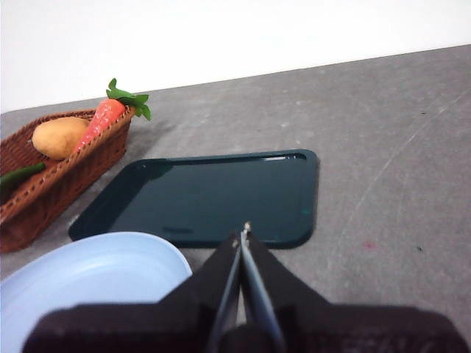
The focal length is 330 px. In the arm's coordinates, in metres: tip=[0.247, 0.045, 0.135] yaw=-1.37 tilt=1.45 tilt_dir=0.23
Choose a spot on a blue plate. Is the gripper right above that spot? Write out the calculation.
Blue plate: pixel (88, 279)
Going straight down, the gripper lands: below the image
Offset right in the image ≈ -0.163 m
Offset up in the image ≈ 0.121 m
Image right, in the arm's axes = (cos(yaw), sin(yaw)) = (cos(-1.37), sin(-1.37)) = (0.199, -0.980)
Image up, in the arm's axes = (-sin(yaw), cos(yaw)) = (0.980, 0.199)
Move = offset right × image right + offset up × image up = -0.163 × (0.199, -0.980) + 0.121 × (0.980, 0.199) = (0.086, 0.184) m
New position = tip + move = (0.247, 0.045) + (0.086, 0.184) = (0.333, 0.229) m
Length of the move = √(0.086² + 0.184²) = 0.203 m
Lined up (within 0.02 m)? 0.203 ≥ 0.02, so no
